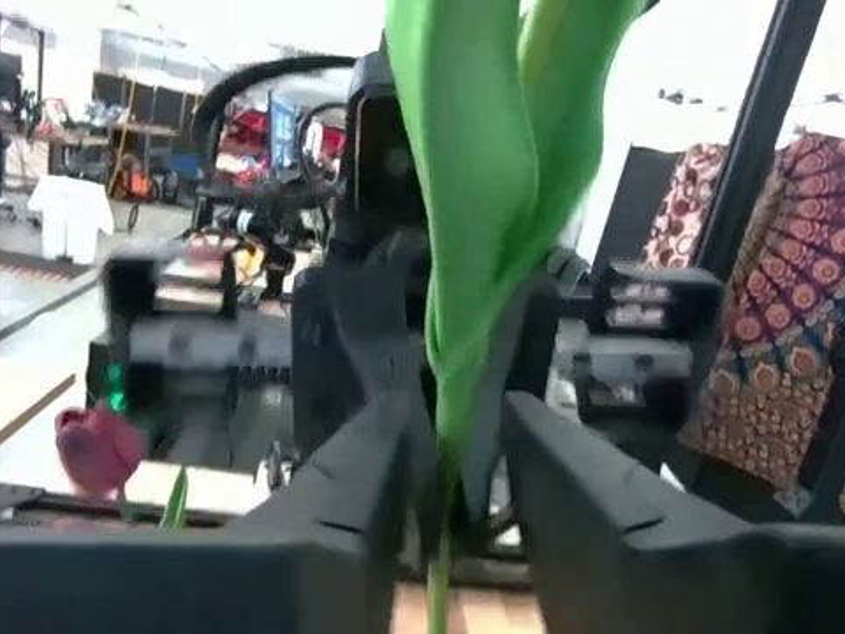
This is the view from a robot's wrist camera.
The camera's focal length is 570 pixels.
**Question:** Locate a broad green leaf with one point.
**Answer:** (470,210)

